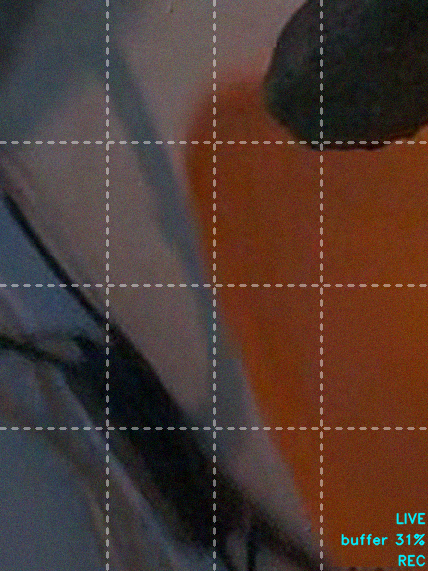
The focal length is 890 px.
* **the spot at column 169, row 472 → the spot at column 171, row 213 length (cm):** 18.0
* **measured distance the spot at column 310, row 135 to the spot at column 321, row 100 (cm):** 0.9
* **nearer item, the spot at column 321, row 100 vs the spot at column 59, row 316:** spot at column 321, row 100
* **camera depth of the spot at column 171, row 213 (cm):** 36.3
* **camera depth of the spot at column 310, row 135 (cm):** 10.5
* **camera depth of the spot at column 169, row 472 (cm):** 48.3
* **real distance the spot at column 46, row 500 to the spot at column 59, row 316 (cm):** 10.9
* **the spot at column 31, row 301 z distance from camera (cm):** 52.2
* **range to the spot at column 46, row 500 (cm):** 50.8
